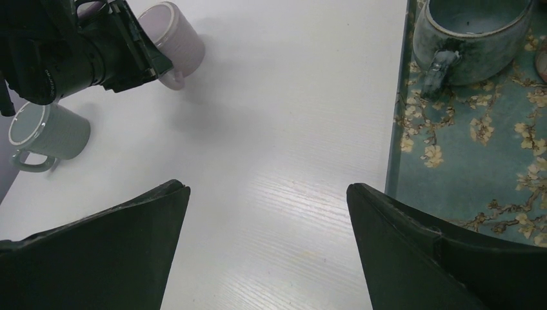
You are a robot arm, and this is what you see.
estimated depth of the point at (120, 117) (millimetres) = 523
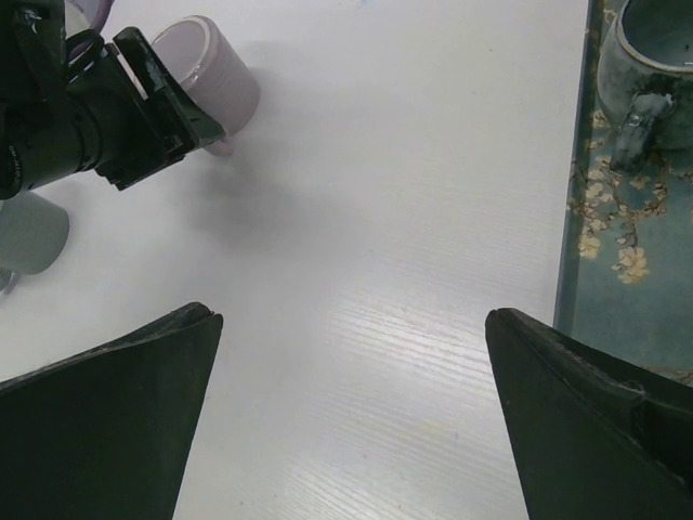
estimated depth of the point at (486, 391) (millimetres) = 319
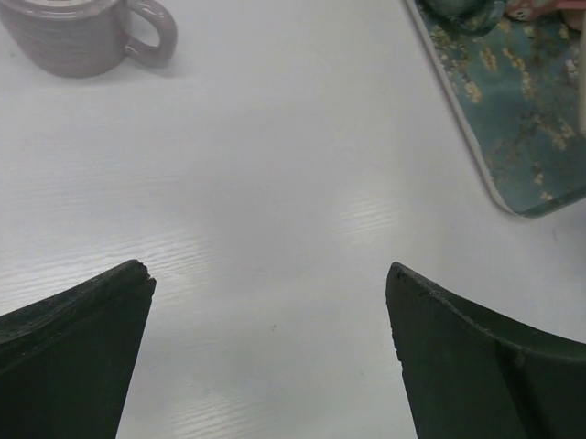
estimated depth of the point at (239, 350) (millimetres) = 320
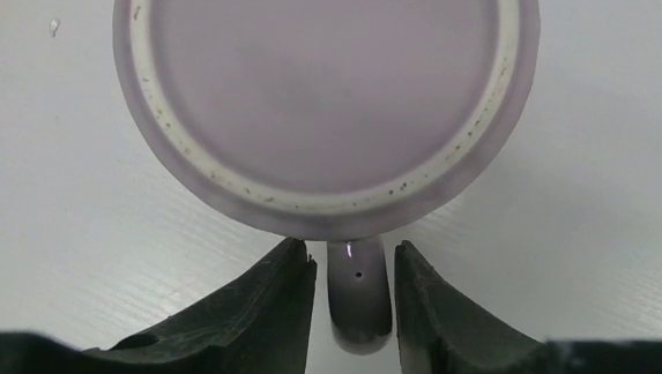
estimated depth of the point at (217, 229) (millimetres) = 204
